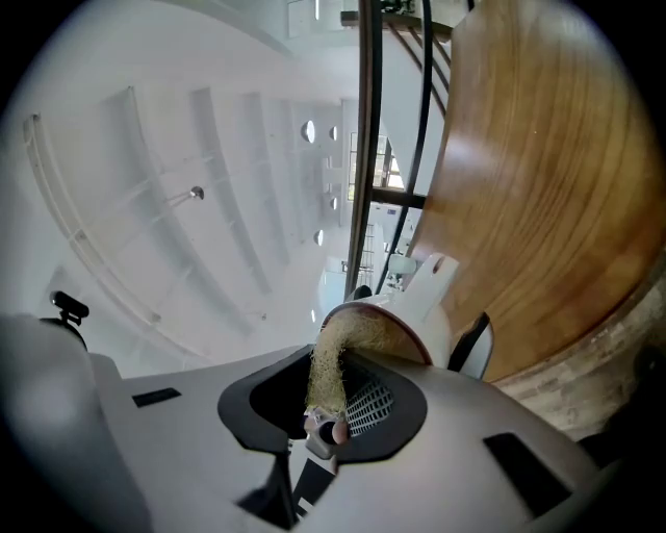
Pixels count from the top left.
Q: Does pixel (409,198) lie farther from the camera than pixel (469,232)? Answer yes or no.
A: yes
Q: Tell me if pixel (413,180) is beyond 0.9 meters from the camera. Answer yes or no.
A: no
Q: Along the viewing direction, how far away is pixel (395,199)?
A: approx. 0.618 meters
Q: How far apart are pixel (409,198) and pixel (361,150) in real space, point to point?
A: approx. 0.279 meters
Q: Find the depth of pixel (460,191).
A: approx. 0.309 meters
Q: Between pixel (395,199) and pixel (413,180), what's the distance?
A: approx. 0.108 meters
